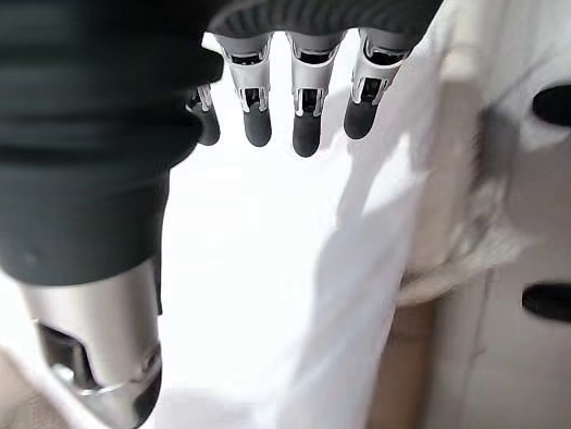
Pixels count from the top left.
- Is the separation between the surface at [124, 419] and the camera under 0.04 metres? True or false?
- False.
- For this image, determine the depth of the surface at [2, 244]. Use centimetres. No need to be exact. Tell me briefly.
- Measured from the camera, the surface at [2, 244] is 5 centimetres away.
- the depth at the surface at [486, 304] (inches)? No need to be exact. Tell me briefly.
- The depth of the surface at [486, 304] is 26 inches.
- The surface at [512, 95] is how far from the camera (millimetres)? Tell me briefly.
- The surface at [512, 95] sits 559 millimetres from the camera.
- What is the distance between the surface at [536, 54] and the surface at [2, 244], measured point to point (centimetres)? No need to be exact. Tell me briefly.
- Straight-line distance, the surface at [536, 54] to the surface at [2, 244]: 67 centimetres.
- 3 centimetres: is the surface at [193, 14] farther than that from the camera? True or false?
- True.
